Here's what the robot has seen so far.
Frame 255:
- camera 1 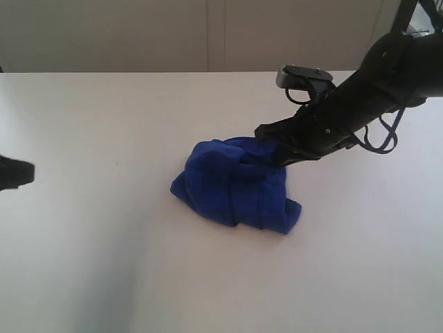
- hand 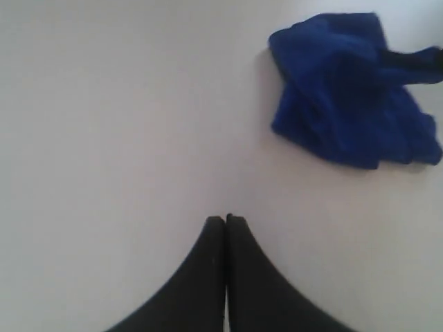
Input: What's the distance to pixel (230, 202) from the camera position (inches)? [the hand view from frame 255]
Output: 12.6 inches
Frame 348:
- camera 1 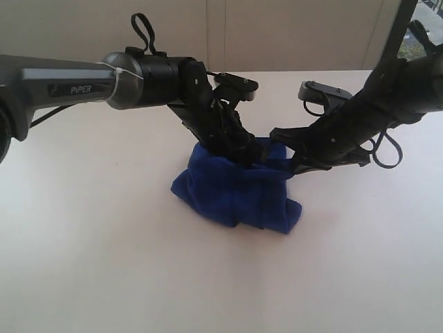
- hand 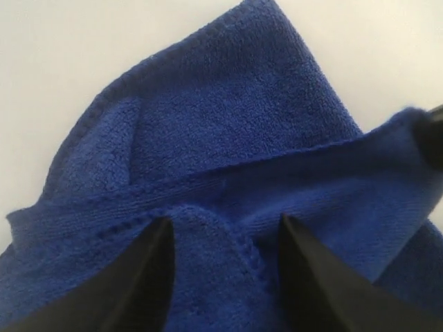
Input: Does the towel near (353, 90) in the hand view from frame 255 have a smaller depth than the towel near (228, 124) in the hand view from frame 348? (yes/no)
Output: No
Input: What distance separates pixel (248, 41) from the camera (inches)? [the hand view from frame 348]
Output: 6.9 inches
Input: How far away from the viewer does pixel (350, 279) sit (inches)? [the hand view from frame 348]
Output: 3.1 inches
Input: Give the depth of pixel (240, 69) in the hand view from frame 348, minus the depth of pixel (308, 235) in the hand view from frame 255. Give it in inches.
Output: -5.9 inches
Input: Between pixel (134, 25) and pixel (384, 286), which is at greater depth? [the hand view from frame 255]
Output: Pixel (134, 25)
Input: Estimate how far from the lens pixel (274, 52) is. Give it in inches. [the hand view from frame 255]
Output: 16.1 inches
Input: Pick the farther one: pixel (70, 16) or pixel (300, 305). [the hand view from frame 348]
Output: Pixel (70, 16)
